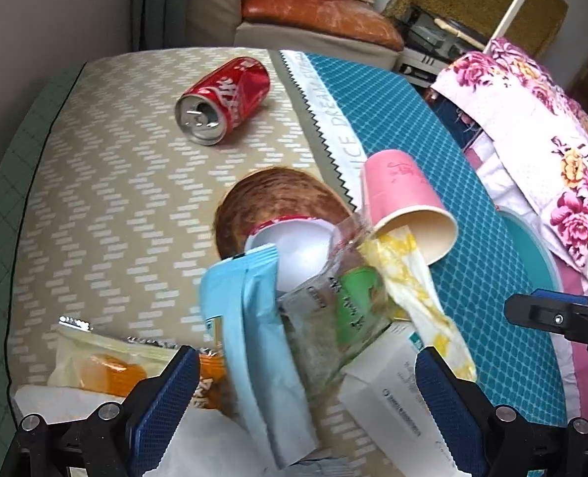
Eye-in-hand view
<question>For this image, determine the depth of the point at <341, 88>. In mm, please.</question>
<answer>381 mm</answer>
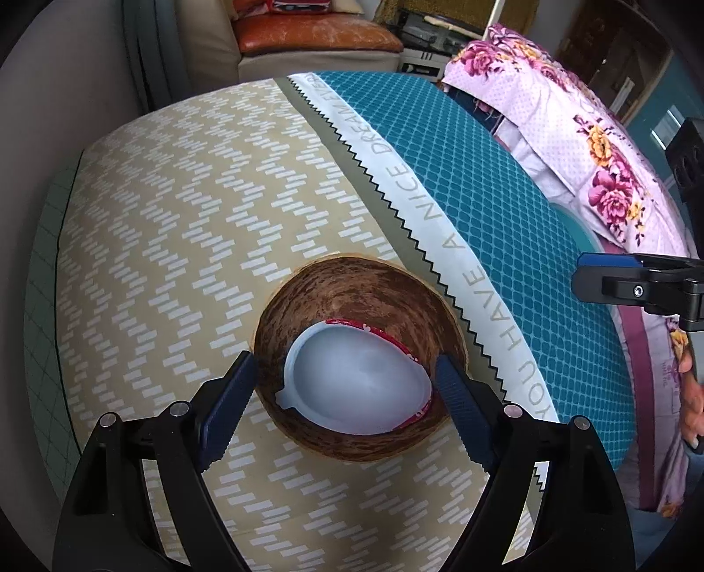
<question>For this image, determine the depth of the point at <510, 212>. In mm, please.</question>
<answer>227 mm</answer>
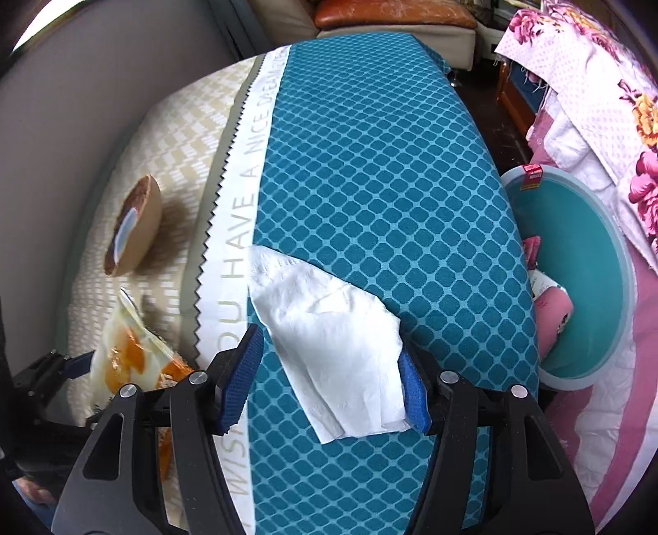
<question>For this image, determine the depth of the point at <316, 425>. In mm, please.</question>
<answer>117 mm</answer>
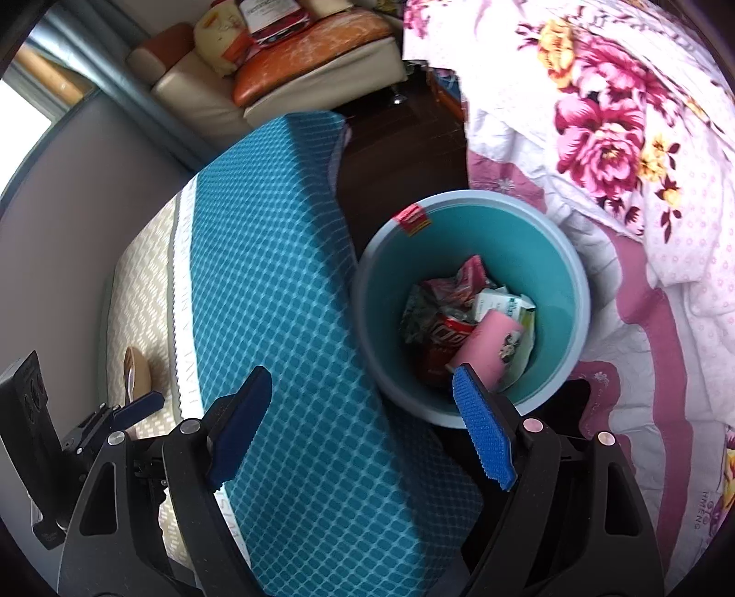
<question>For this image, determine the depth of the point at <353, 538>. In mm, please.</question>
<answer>157 mm</answer>
